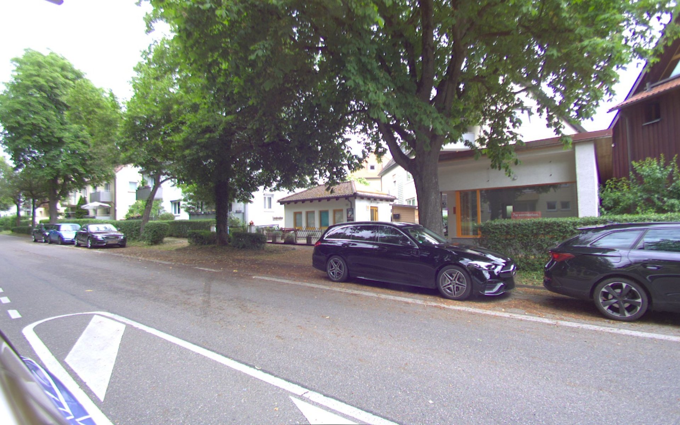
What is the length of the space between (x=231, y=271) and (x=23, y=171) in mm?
39509

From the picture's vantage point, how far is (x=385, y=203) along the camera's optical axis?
2244 centimetres

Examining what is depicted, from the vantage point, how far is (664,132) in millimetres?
12549

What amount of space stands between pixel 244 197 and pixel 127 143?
21.4ft

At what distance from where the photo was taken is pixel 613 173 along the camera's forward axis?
48.6 ft

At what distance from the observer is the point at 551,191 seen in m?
16.8

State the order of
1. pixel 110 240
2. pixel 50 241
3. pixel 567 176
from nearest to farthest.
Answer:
pixel 567 176 < pixel 110 240 < pixel 50 241

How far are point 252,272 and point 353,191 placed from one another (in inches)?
450

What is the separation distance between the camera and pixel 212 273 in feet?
32.7

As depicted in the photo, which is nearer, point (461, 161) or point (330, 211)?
point (461, 161)

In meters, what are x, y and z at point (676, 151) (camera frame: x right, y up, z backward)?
(11.76, 2.01, -12.16)

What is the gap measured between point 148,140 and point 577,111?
14.7 metres

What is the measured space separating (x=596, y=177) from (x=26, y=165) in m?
45.2

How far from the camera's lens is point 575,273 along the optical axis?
18.1 feet

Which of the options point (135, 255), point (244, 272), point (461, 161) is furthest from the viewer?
point (135, 255)

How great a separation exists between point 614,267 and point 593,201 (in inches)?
305

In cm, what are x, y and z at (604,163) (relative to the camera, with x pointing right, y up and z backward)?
(1037, 180, -1360)

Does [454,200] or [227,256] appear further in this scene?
[454,200]

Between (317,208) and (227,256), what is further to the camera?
(317,208)

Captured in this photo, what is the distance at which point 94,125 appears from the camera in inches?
619

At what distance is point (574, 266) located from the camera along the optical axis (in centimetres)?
550

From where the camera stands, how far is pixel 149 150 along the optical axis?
13.9 meters

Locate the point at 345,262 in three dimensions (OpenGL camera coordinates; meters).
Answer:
(0.25, -1.16, -8.17)
